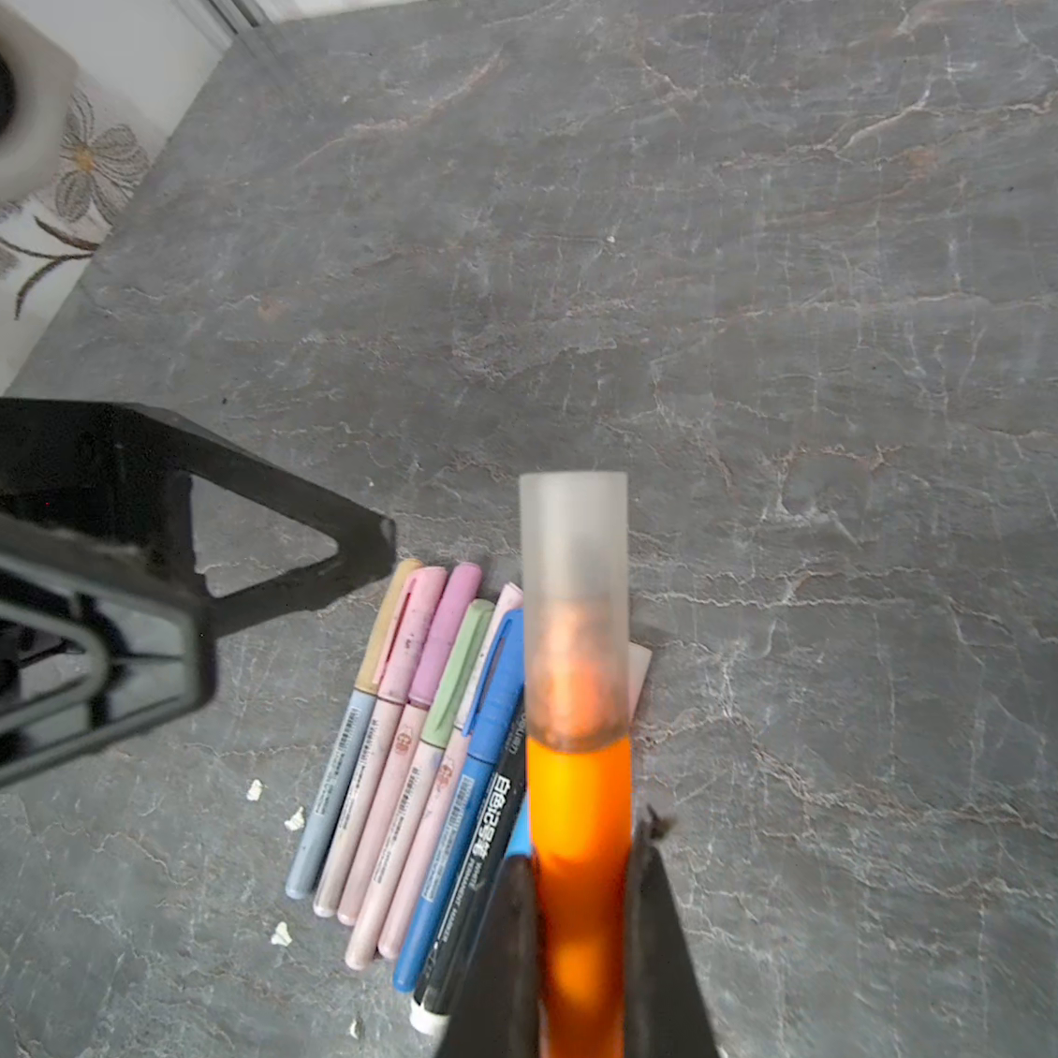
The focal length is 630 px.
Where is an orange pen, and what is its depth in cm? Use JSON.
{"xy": [575, 504], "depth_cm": 8.7}
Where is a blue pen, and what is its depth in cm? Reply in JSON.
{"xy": [500, 691], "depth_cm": 24.7}
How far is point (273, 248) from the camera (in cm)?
45.5
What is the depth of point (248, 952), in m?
0.269
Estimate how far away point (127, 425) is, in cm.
15.9
